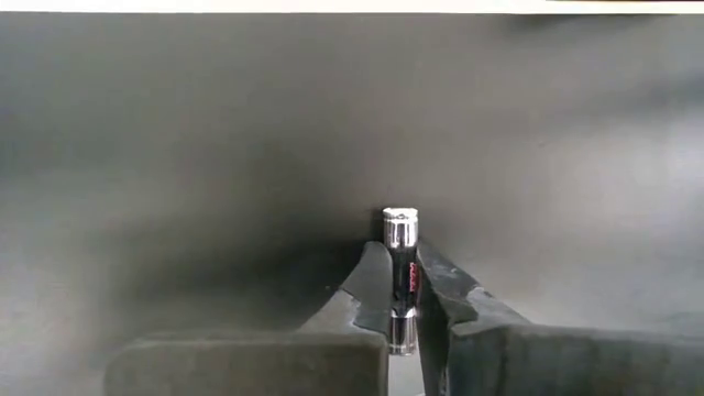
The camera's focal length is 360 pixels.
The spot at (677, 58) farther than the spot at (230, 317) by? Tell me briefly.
Estimated 3.7 centimeters.
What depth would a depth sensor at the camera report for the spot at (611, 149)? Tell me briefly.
Roughly 11.8 centimeters from the viewpoint.
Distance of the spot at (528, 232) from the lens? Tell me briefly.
Maybe 11.2 centimeters.
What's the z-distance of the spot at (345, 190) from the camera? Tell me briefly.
Around 9.7 centimeters.
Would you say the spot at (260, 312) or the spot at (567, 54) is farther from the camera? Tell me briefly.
The spot at (567, 54), it's more distant.
